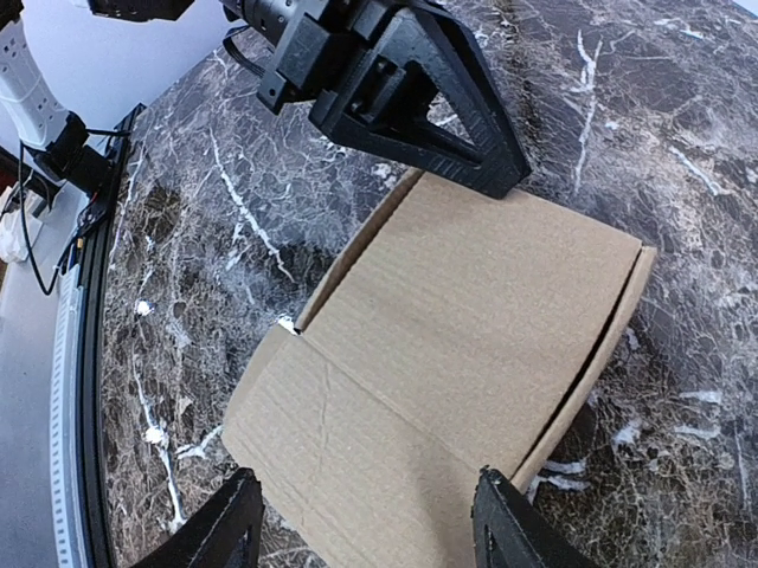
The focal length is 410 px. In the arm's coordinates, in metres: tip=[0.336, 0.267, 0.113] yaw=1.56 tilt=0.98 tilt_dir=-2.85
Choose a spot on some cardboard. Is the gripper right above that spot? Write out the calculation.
Cardboard: at (462, 328)
Going straight down, the gripper lands at: (413, 486)
Error right in the picture ≈ 0.020 m
Error up in the picture ≈ 0.053 m
Picture right, in the arm's axes = (cos(yaw), sin(yaw)) = (cos(1.56), sin(1.56)) = (0.011, 1.000)
Picture up, in the arm's axes = (-sin(yaw), cos(yaw)) = (-1.000, 0.011)
Move = error right × picture right + error up × picture up = 0.020 × (0.011, 1.000) + 0.053 × (-1.000, 0.011) = (-0.053, 0.021) m
Target = tip + move = (0.336, 0.267) + (-0.053, 0.021) = (0.283, 0.288) m
Distance to move = √((-0.053)² + 0.021²) = 0.057 m
Lined up (within 0.02 m)? 0.057 ≥ 0.02, so no
